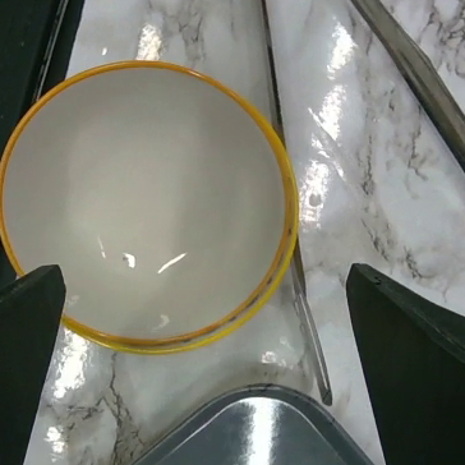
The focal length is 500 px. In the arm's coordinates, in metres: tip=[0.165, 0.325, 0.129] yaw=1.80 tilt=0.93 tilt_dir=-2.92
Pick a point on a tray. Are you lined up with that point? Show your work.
Tray: at (261, 451)
Where the gripper would land, going straight down: (206, 266)
Error right in the picture ≈ 0.027 m
Error up in the picture ≈ -0.097 m
Picture right, in the arm's axes = (cos(yaw), sin(yaw)) = (cos(1.80), sin(1.80)) = (-0.227, 0.974)
Picture up, in the arm's axes = (-sin(yaw), cos(yaw)) = (-0.974, -0.227)
Move = error right × picture right + error up × picture up = 0.027 × (-0.227, 0.974) + (-0.097) × (-0.974, -0.227) = (0.088, 0.048) m
New position = tip + move = (0.165, 0.325) + (0.088, 0.048) = (0.253, 0.373) m
Length of the move = √(0.088² + 0.048²) = 0.100 m
Lined up (within 0.02 m)? 0.100 ≥ 0.02, so no
